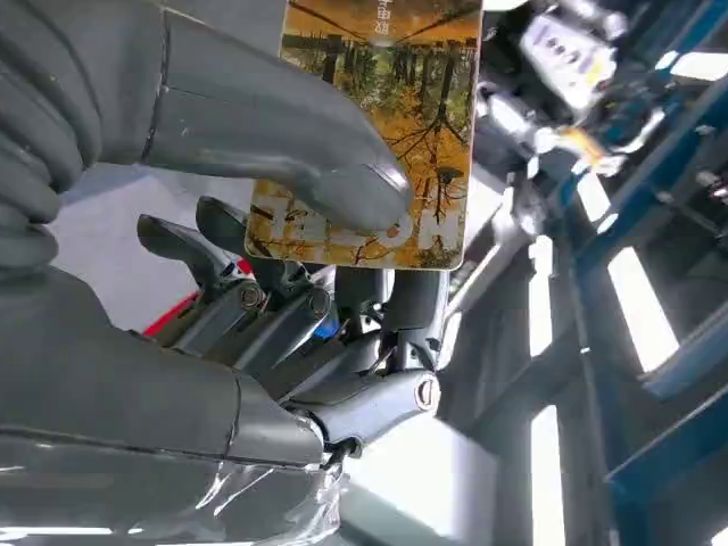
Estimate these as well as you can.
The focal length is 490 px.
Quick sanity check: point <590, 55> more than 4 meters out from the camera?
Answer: Nope.
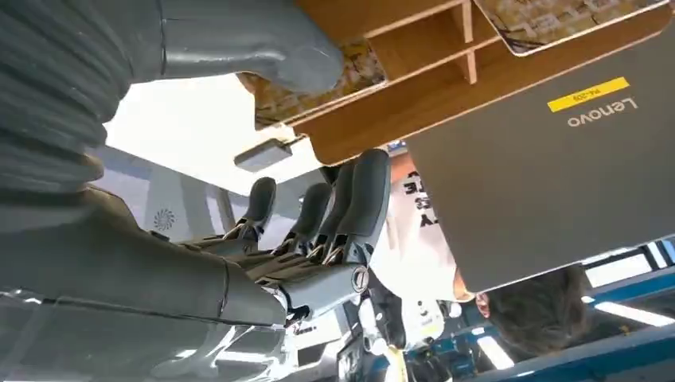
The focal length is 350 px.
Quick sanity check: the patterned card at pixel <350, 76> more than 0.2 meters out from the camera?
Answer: Nope.
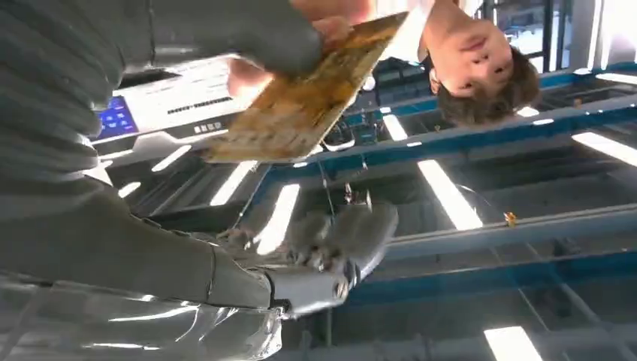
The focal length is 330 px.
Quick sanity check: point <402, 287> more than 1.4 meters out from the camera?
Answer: Yep.
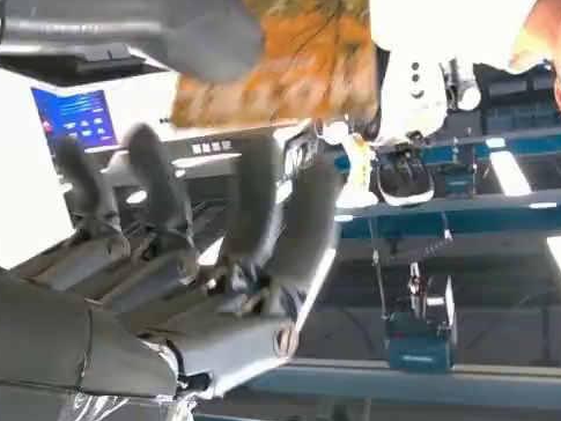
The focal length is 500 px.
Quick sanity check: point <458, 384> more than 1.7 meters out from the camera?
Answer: Yep.
